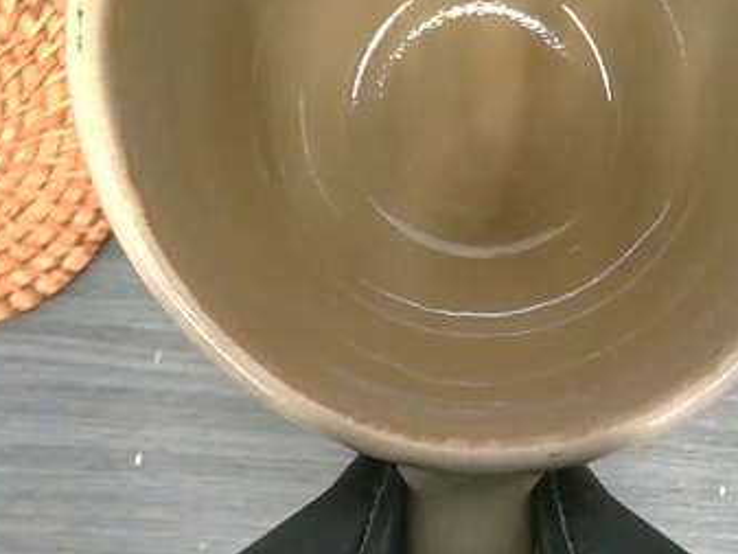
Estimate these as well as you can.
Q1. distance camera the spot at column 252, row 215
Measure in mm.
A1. It's roughly 122 mm from the lens.

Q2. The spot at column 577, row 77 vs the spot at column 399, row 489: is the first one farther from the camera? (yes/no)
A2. Yes

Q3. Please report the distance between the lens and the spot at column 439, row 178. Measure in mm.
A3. It's 155 mm away.

